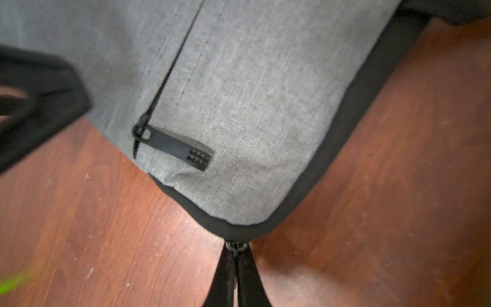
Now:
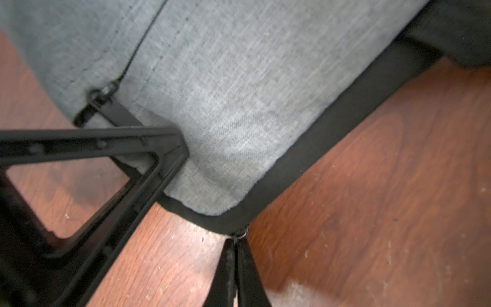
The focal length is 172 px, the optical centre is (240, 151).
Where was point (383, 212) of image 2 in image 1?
[364, 146]
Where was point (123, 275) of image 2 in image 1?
[137, 224]
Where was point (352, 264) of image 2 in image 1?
[337, 195]
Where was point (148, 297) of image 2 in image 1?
[158, 242]
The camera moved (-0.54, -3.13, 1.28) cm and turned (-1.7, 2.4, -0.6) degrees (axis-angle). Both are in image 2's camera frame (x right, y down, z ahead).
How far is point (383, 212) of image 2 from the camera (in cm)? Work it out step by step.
Same point in image 1: (364, 146)
Lens distortion: small
Corrected for the turn = (364, 146) rotated by (1.7, -2.4, 0.6) degrees = (354, 142)
Shift in y = 142 - 212 = -70 px
Pixels from centre = 142 - 151 = -9 px
Depth = (focal length × move down - pixels from centre × move ahead) / shift = (172 × (-3.13) - (-9) × 1.28) / (-70) = (-538.36 - (-11.52)) / (-70) = -526.84 / (-70) = 7.5 cm
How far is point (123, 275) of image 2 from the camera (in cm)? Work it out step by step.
Same point in image 1: (137, 224)
Lens distortion: small, but non-square pixels can throw off triangulation
Estimated depth ≈ 11.5 cm
